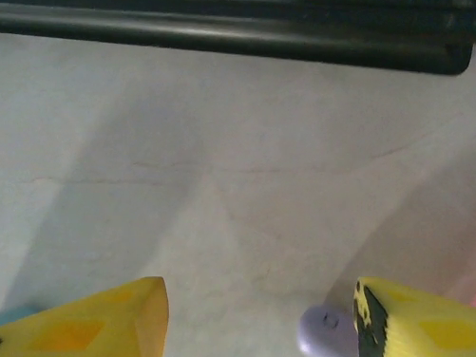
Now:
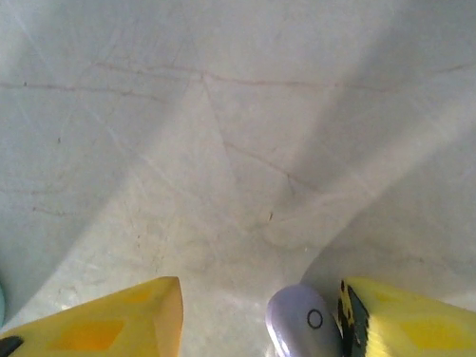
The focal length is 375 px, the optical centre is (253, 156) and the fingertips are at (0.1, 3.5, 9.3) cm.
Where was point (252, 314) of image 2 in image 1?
[261, 353]
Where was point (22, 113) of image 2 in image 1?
[81, 201]
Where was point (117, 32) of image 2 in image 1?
[149, 140]
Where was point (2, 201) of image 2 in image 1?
[66, 269]
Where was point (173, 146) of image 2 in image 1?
[192, 220]
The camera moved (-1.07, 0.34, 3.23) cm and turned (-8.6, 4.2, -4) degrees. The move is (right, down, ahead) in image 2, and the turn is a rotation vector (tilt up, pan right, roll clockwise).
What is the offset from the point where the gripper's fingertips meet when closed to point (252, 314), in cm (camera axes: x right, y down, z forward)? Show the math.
Match in image 1: (261, 353)
Lens distortion: small
Corrected for the turn = (261, 353) rotated by (8.6, -4.2, 4) degrees = (223, 285)
Shift in x = 223 − 252 = -29 px
Pixels from centre = 223 − 253 = -30 px
Depth = (focal length × move right − pixels from centre × move ahead) ÷ shift = (375 × (-1.07) − (-30) × 3.23) ÷ (-29) = (-401.25 − (-96.9)) ÷ (-29) = -304.35 ÷ (-29) = 10.5 cm
Right of the camera = (x − centre x) × depth ÷ focal length = (252 − 253) × 10.5 ÷ 375 = 0.0 cm
Down from the camera = (y − centre y) × depth ÷ focal length = (314 − 156) × 10.5 ÷ 375 = 4.4 cm
Offset = (right, down, depth) − fingertips = (0.0, 4.4, 10.5) − (0.1, 3.5, 9.3) = (-0.1, 0.9, 1.2) cm
Would closing now pinch that exact spot? maybe
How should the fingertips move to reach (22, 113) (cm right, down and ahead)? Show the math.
Match in image 1: (81, 201)
Lens distortion: small
Corrected for the turn = (81, 201) rotated by (8.6, -4.2, 4) degrees = (46, 132)
Shift in x = 46 − 22 = 24 px
Pixels from centre = 46 − 253 = -207 px
Depth = (focal length × move right − pixels from centre × move ahead) ÷ shift = (375 × (-1.07) − (-207) × 3.23) ÷ 24 = (-401.25 − (-668.61)) ÷ 24 = 267.36 ÷ 24 = 11.1 cm
Right of the camera = (x − centre x) × depth ÷ focal length = (22 − 253) × 11.1 ÷ 375 = -6.8 cm
Down from the camera = (y − centre y) × depth ÷ focal length = (113 − 156) × 11.1 ÷ 375 = -1.3 cm
Offset = (right, down, depth) − fingertips = (-6.8, -1.3, 11.1) − (0.1, 3.5, 9.3) = (-6.9, -4.8, 1.8) cm
Would closing now pinch that exact spot? no
